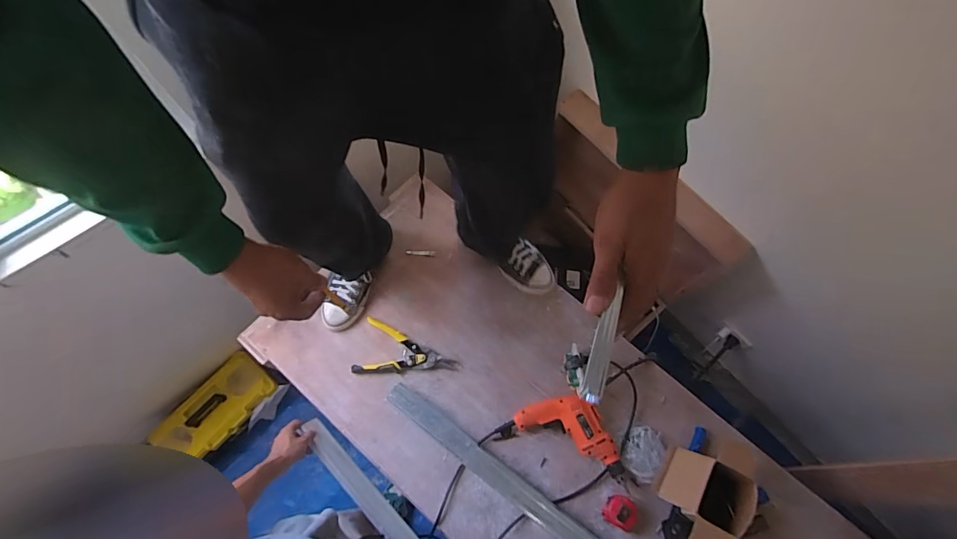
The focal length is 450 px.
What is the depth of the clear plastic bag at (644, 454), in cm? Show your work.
Edge pixels: (644, 425), (644, 483)
Actual size ≈ 13.1 cm
Size in the image = 483 - 425 = 58 px
Depth = focal length * actual size / size in the image = 450 * 13.1 / 58 = 101.6 cm
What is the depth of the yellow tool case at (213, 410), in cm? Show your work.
Edge pixels: (152, 445), (249, 353)
Actual size ≈ 44.6 cm
Size in the image = sqrt((249 - 152)^2 + (445 - 353)^2) = 134 px
Depth = focal length * actual size / size in the image = 450 * 44.6 / 134 = 149.8 cm
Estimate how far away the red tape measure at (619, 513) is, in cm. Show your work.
Edge pixels: (603, 506), (637, 523)
Actual size ≈ 8.1 cm
Size in the image = sqrt((637 - 603)^2 + (523 - 506)^2) = 38 px
Depth = focal length * actual size / size in the image = 450 * 8.1 / 38 = 95.9 cm
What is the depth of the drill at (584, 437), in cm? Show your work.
Edge pixels: (514, 413), (624, 469)
Actual size ≈ 27.8 cm
Size in the image = sqrt((624 - 514)^2 + (469 - 413)^2) = 123 px
Depth = focal length * actual size / size in the image = 450 * 27.8 / 123 = 101.7 cm
